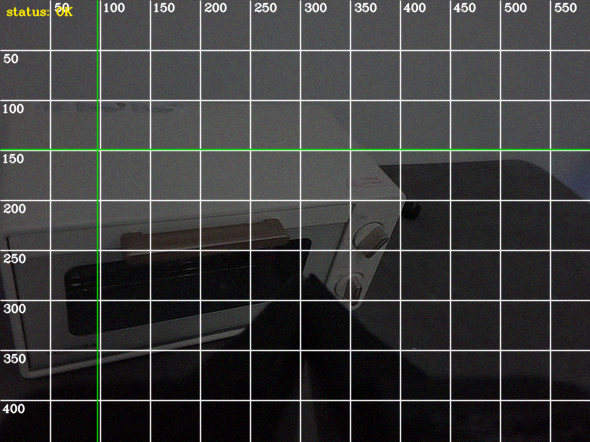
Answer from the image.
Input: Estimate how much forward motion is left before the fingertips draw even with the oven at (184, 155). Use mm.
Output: ~332 mm
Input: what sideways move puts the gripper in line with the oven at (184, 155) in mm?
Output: 117 mm left
